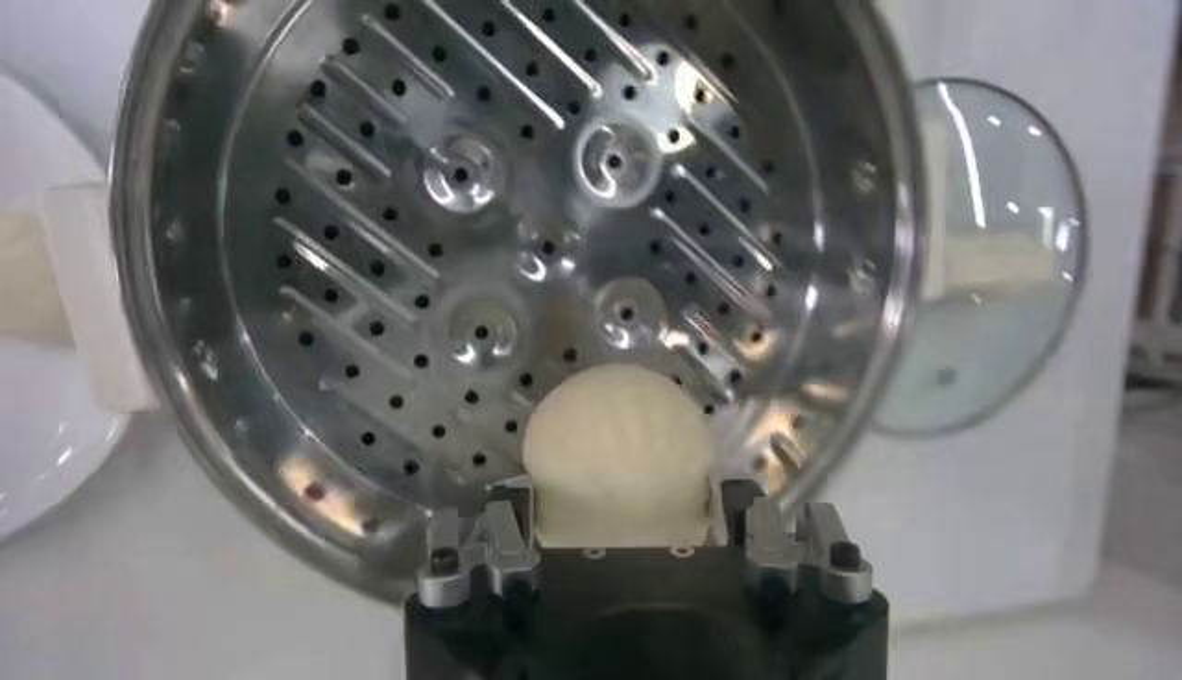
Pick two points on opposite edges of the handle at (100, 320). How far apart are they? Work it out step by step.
Physical span: about 8.1 cm
Edges: (69, 187), (123, 412)
Apparent span = sqrt((123 - 69)^2 + (412 - 187)^2) = 231 px
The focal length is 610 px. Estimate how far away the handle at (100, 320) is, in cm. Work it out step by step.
Depth = focal length * physical span / apparent span = 610 * 8.1 / 231 = 21.4 cm
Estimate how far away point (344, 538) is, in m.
0.232
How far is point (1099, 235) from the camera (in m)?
0.529
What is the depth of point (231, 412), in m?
0.230
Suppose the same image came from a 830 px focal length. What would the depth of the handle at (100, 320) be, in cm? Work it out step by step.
Depth = focal length * physical span / apparent span = 830 * 8.1 / 231 = 29.1 cm
